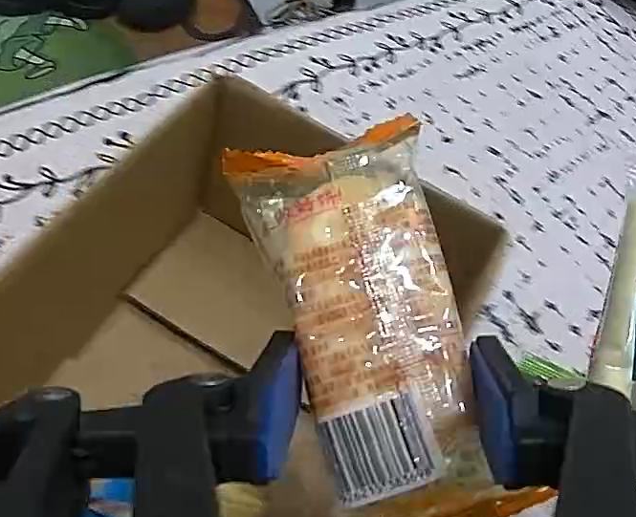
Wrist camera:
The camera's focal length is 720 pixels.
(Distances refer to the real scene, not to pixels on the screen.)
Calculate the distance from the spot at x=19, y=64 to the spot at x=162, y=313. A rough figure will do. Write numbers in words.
Eight hundred forty-seven millimetres.

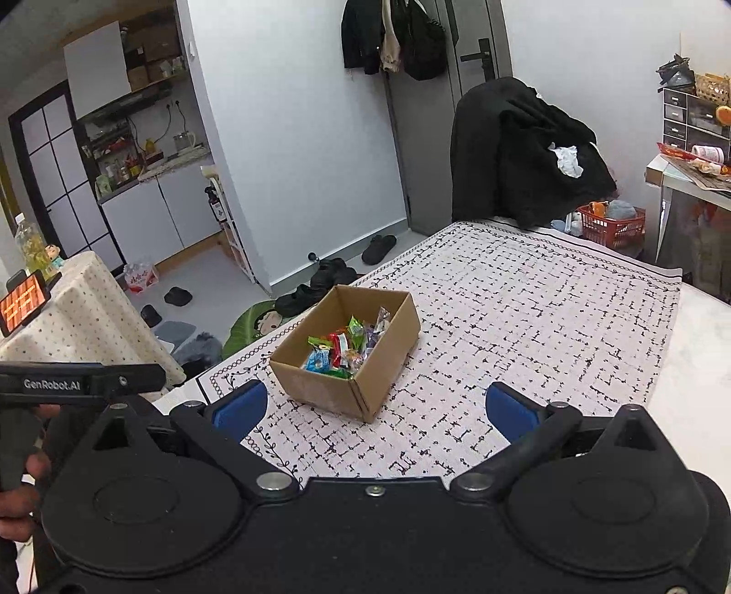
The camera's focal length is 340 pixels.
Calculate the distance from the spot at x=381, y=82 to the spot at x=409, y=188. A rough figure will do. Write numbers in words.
Six hundred thirty-seven millimetres.

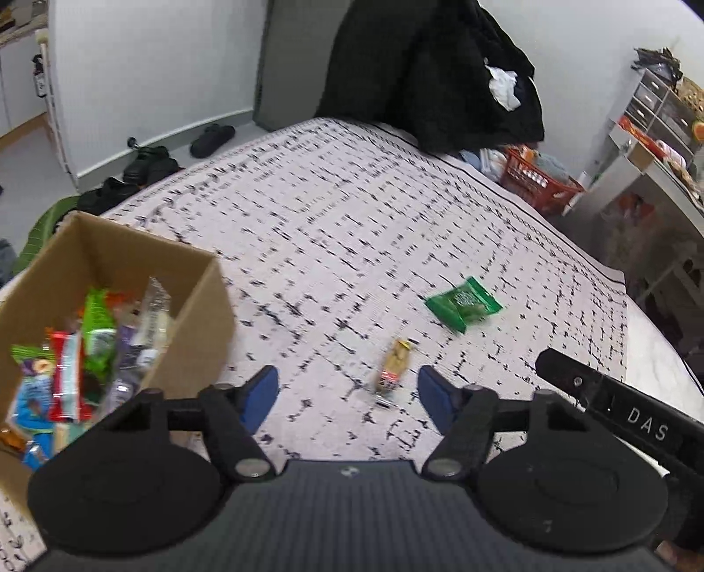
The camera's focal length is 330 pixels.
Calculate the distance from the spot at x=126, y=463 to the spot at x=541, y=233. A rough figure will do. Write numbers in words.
Five hundred forty-eight millimetres.

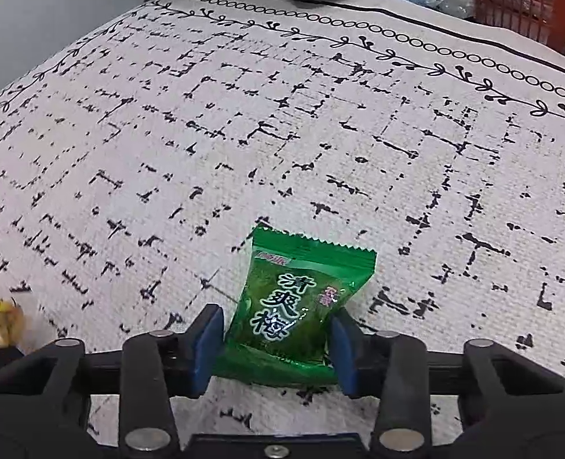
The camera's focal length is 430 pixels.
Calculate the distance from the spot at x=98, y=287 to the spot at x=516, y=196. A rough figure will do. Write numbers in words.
Two hundred nine millimetres.

